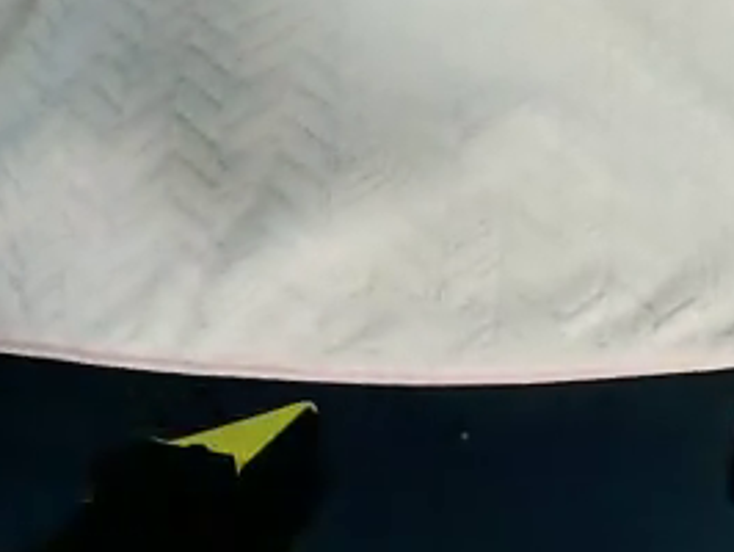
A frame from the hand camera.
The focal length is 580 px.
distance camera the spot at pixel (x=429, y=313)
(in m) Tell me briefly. The depth of the spot at pixel (x=429, y=313) is 0.248 m.
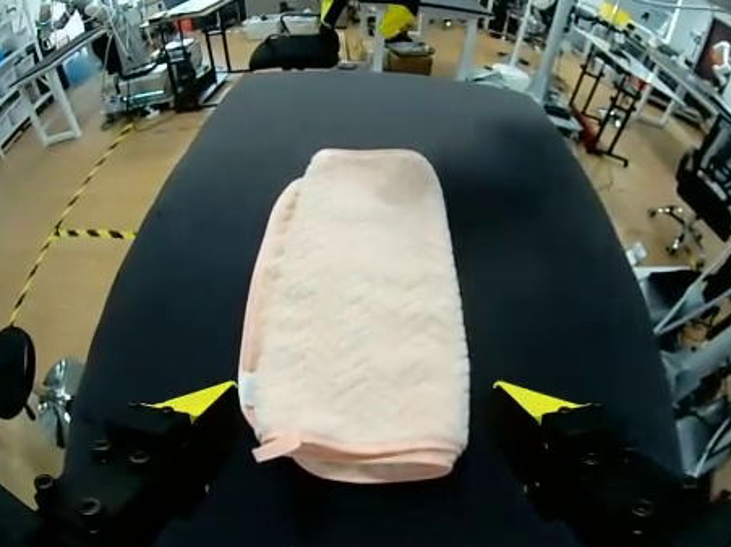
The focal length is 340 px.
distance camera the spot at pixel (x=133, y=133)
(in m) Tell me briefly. The depth of the spot at pixel (x=133, y=133) is 1.797 m.
